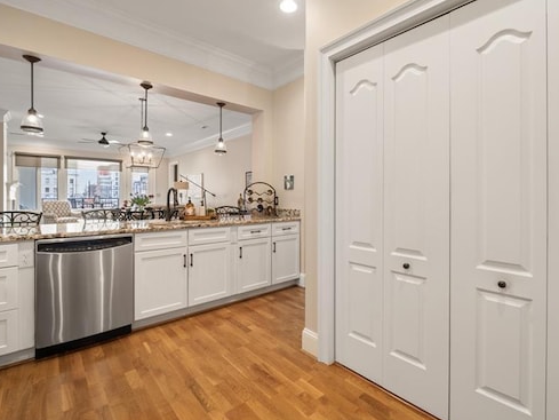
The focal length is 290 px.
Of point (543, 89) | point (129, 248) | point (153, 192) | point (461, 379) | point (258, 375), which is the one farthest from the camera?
point (153, 192)

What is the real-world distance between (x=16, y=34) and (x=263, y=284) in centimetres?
327

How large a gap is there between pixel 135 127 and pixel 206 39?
4.70m

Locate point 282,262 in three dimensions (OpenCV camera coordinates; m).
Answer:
(0.06, 0.67, 3.82)

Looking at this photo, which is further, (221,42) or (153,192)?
(153,192)

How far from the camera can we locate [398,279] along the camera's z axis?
173 centimetres

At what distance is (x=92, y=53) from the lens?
9.28 ft

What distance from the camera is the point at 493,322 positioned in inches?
53.3

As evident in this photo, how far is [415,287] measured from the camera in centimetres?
165

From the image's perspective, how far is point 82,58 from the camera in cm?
278

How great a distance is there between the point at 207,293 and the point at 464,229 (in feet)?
8.22

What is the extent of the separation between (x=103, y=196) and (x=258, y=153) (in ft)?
26.8

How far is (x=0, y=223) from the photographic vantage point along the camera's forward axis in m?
3.30

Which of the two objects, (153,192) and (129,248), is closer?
(129,248)

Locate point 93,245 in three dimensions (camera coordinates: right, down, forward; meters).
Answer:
(-1.51, 0.28, 2.49)

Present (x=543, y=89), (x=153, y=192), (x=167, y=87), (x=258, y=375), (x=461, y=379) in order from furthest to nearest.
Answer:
(x=153, y=192), (x=167, y=87), (x=258, y=375), (x=461, y=379), (x=543, y=89)

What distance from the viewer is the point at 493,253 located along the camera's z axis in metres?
1.34

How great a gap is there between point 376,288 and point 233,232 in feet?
6.16

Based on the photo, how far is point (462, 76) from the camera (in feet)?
4.58

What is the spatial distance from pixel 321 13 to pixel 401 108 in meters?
1.02

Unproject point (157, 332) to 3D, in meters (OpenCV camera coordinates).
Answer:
(-1.08, 1.09, 2.73)

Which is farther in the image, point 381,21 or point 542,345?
point 381,21

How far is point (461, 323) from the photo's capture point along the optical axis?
1.46 meters
